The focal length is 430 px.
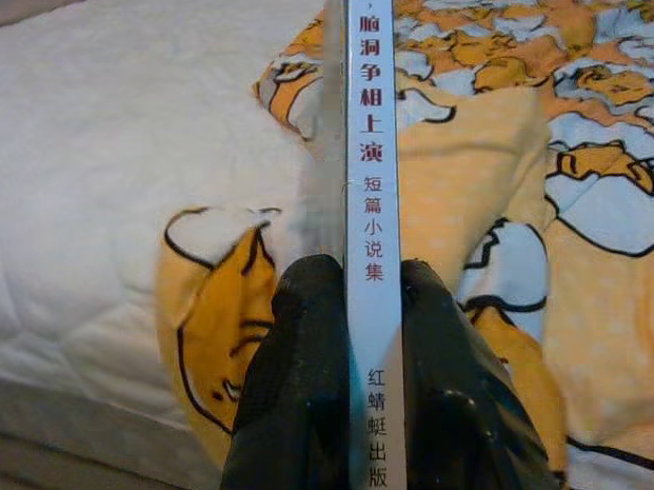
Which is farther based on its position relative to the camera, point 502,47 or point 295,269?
point 502,47

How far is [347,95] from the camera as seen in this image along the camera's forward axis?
8.9cm

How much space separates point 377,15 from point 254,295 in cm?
26.0

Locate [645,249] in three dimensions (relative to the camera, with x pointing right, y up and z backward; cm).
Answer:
(27.1, -0.4, -36.7)

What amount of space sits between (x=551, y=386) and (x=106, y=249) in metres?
0.393

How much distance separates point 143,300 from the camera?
381 millimetres

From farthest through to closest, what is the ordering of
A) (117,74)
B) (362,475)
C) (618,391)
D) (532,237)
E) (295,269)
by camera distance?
(117,74), (532,237), (618,391), (295,269), (362,475)

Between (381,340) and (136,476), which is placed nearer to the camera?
(381,340)

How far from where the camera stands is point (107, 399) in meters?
0.393

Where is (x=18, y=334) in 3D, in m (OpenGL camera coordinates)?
(-0.287, -0.083, -0.399)

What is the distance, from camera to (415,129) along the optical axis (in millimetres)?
438

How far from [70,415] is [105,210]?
0.216m

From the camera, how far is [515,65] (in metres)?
0.653

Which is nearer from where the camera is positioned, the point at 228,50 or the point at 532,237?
the point at 532,237

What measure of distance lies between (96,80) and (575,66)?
78.3 cm

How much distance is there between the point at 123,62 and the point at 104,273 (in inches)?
22.06

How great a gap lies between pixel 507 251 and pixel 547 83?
40.3 centimetres

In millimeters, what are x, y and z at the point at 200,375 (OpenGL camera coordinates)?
(-98, -102, -334)

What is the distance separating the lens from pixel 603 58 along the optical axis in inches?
27.77

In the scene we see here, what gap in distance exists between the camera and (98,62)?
796 mm

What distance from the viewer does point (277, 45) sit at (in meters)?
0.823

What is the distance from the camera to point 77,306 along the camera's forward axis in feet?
1.280

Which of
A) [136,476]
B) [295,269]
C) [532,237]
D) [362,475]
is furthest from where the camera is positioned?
[136,476]
